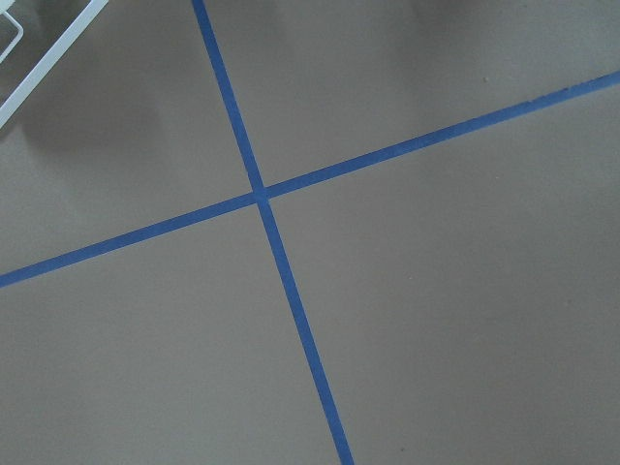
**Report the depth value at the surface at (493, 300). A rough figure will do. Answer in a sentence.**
The depth is 36 centimeters.

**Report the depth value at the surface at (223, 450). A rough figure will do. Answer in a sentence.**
The depth is 36 centimeters.

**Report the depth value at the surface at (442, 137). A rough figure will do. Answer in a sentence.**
The depth is 37 centimeters.

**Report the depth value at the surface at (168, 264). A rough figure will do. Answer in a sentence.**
The depth is 37 centimeters.

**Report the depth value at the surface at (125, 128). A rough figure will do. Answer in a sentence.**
The depth is 38 centimeters.

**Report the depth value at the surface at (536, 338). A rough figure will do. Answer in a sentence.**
The depth is 36 centimeters.

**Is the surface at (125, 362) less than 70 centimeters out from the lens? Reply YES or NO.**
YES

